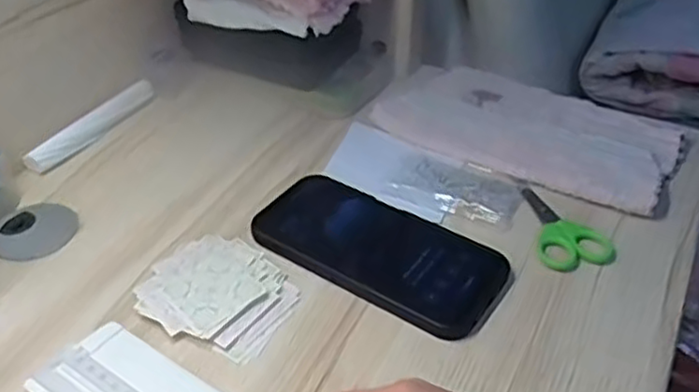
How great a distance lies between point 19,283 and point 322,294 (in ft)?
0.65

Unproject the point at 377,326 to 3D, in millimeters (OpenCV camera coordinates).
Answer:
(17, 79, 427)

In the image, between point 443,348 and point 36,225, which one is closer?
point 443,348

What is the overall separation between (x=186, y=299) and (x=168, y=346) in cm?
3.1

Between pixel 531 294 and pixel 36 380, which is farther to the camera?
pixel 531 294

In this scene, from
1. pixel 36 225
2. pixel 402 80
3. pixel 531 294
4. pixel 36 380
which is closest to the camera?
pixel 36 380

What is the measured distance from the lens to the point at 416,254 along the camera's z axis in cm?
45.5

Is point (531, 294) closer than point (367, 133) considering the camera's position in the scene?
Yes

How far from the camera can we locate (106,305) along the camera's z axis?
0.43 m

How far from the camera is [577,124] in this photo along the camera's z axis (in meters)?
0.59

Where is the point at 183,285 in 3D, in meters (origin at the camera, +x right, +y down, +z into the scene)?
(-0.103, 0.056, 0.437)

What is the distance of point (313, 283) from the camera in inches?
17.68

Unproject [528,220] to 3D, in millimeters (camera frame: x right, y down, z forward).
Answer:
(126, 17, 499)

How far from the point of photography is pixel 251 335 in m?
0.41

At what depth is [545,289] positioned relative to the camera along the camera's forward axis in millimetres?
442

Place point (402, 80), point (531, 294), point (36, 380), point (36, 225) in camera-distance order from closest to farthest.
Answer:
point (36, 380) < point (531, 294) < point (36, 225) < point (402, 80)

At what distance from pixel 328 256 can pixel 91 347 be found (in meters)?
0.15

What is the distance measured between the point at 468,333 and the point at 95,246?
259mm

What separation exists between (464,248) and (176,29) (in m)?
0.34

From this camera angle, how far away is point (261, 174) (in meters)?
0.55

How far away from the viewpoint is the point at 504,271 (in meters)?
0.45

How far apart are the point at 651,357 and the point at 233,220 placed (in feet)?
0.93

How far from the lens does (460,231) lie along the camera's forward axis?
495 mm
